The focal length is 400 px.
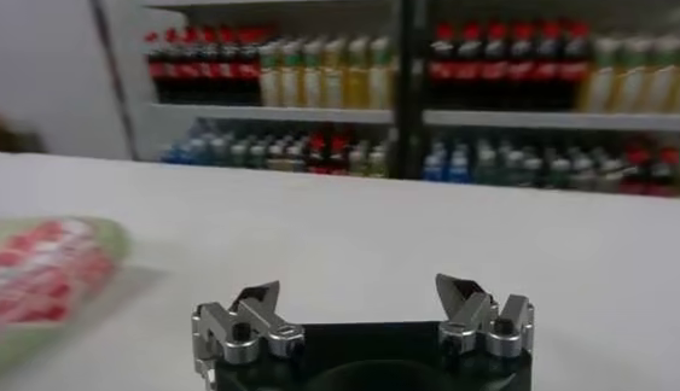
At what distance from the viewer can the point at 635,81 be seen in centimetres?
106.8

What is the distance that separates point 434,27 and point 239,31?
0.641 m

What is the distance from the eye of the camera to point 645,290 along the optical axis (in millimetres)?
348

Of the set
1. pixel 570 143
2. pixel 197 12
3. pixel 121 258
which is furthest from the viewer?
pixel 197 12

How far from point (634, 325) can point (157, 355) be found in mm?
378

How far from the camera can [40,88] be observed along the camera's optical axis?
7.562ft

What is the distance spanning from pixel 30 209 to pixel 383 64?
974 mm

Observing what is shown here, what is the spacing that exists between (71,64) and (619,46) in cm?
249.8

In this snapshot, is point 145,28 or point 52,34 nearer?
point 145,28

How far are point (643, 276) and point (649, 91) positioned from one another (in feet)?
3.194

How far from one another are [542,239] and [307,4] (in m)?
1.347

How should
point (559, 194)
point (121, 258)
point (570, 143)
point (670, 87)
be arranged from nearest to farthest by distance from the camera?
1. point (121, 258)
2. point (559, 194)
3. point (670, 87)
4. point (570, 143)

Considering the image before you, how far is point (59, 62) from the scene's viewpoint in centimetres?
220.2

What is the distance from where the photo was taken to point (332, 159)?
136.7cm

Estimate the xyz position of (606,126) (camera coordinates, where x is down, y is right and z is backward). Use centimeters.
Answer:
(-19.6, 75.4, -110.7)

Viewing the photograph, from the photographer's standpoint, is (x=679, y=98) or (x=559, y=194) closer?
(x=559, y=194)

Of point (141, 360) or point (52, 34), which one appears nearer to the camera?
point (141, 360)

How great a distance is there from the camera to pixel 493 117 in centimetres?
117.5

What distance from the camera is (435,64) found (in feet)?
3.859

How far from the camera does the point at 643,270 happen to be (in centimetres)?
37.3

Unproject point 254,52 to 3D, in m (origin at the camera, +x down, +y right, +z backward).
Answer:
(-0.467, -0.279, -1.319)

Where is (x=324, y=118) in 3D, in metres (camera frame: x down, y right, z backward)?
(-0.248, -0.050, -1.307)

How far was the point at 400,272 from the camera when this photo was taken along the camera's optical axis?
0.388 metres
